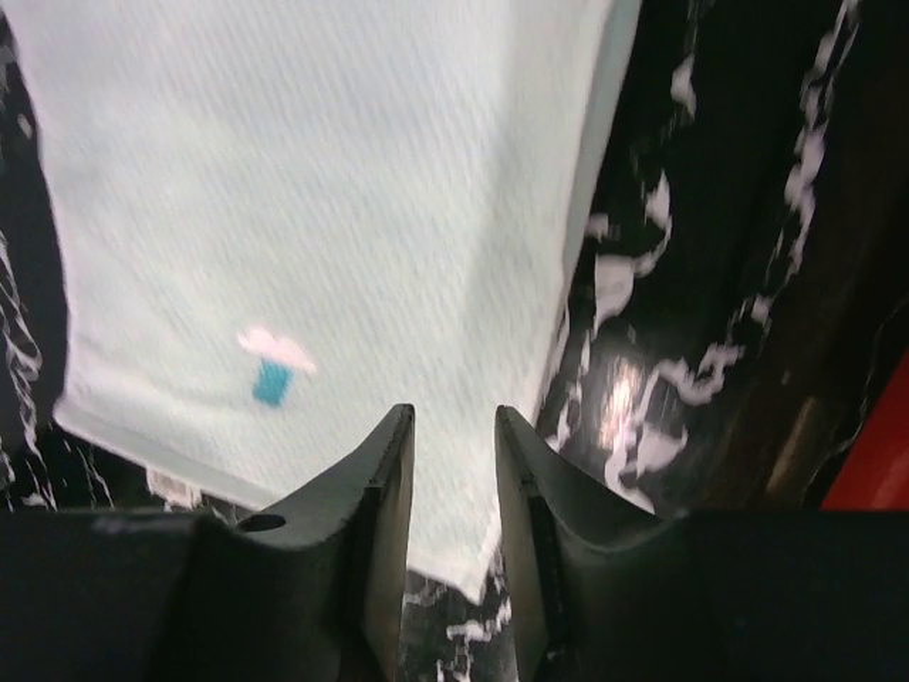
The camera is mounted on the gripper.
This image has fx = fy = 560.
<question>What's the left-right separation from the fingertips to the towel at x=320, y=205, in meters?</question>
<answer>0.05 to the left</answer>
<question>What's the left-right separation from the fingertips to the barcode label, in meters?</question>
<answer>0.15 to the left</answer>
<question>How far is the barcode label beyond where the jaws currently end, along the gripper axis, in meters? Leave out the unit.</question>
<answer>0.05</answer>
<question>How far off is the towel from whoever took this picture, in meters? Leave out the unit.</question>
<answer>0.21</answer>
